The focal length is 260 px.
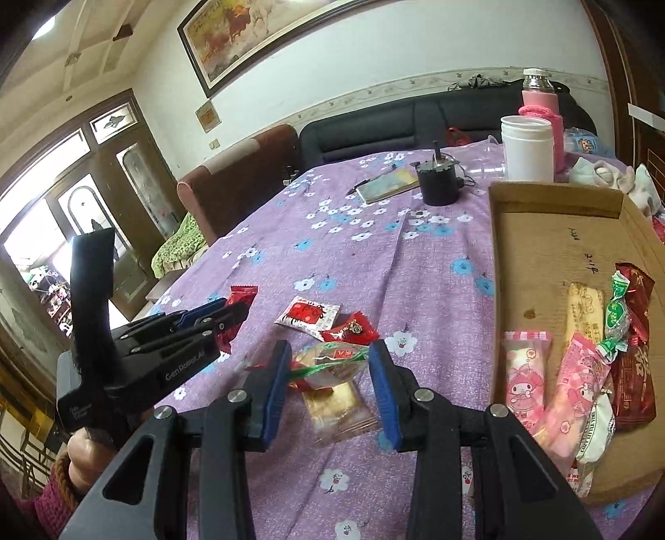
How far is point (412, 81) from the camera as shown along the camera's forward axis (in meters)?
1.15

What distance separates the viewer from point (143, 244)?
2.52 m

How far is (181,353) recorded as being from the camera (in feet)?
0.42

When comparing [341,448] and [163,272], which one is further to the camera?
[163,272]

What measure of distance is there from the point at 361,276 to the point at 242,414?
0.716 ft

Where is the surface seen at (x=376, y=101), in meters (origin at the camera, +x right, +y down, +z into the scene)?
(0.299, -1.155, 1.353)

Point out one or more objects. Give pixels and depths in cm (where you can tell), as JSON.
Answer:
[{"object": "green-twist candy", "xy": [615, 316]}, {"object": "biscuit bar", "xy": [584, 312]}, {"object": "dark red packet", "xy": [636, 366]}, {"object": "green-trimmed clear wrapper", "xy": [328, 366]}, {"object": "cardboard tray", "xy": [536, 245], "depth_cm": 19.5}]

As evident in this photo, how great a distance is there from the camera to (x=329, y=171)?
638mm

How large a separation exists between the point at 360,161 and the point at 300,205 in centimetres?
23.0

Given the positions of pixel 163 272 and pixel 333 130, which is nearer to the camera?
pixel 333 130

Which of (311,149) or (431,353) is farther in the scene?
(311,149)

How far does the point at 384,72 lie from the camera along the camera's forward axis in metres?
1.18

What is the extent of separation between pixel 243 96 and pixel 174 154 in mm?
1514

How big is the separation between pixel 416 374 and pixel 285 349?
0.11 metres

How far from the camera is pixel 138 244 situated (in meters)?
2.46

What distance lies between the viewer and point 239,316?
8.29 inches

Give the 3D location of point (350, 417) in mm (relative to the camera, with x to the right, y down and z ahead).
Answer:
(14, 95, 157)

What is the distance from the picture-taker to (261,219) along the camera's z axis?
0.53m
